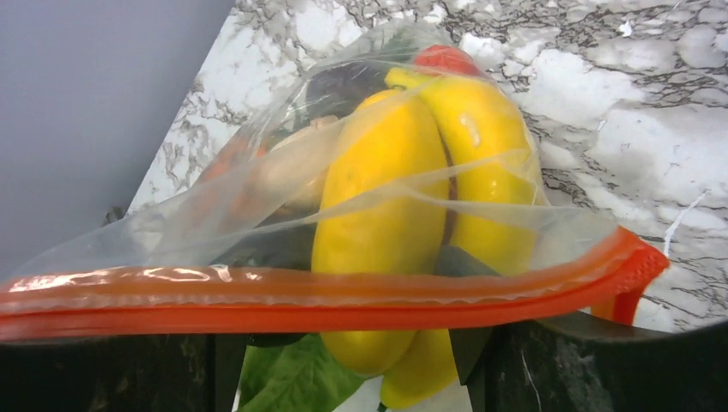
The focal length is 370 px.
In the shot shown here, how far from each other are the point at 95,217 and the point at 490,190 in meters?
0.604

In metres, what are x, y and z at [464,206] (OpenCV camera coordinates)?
(0.036, -0.001, 0.138)

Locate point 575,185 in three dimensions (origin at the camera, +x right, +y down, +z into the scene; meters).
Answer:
(0.113, -0.012, 0.200)

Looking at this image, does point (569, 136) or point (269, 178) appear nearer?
point (269, 178)

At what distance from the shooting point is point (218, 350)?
0.106 metres

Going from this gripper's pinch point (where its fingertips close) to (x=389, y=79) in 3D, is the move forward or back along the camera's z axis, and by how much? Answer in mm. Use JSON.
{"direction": "forward", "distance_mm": 30}

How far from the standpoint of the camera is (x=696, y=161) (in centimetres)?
17.2

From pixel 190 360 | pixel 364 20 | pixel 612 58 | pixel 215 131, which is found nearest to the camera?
pixel 190 360

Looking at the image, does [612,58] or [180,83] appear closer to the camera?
[612,58]

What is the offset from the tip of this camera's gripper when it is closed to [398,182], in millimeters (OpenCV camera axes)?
(18, -28, -14)

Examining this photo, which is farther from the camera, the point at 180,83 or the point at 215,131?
the point at 180,83

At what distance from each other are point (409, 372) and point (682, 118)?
0.586 feet

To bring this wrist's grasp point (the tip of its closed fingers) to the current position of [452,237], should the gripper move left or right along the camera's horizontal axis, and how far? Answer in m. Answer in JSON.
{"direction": "right", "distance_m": 0.039}

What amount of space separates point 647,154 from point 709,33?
0.065 metres

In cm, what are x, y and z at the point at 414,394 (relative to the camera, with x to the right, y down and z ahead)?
(2.0, 8.0, 16.0)

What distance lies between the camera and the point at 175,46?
50.6 cm

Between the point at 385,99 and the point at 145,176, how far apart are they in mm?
487

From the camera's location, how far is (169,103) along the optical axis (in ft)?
1.740

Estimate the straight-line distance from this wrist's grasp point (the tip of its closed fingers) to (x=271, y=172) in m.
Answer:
0.064

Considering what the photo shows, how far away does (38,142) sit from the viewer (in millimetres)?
462

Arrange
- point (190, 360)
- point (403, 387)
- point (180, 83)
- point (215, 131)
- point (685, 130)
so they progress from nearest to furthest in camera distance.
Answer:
point (190, 360)
point (403, 387)
point (685, 130)
point (215, 131)
point (180, 83)

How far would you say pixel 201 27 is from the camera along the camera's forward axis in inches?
20.21

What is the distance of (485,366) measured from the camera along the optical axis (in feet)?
0.316

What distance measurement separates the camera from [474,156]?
0.143 metres

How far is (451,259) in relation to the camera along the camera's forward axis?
0.136 m

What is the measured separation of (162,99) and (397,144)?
1.661 feet

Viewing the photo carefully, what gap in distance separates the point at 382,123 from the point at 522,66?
0.140 m
